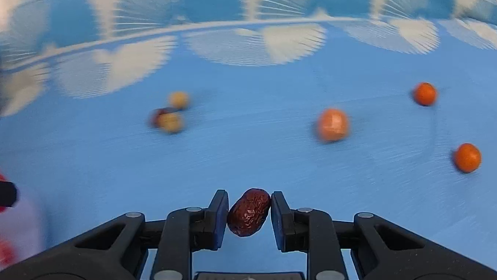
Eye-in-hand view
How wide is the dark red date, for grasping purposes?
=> 1.7 cm
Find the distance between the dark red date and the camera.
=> 12.7 cm
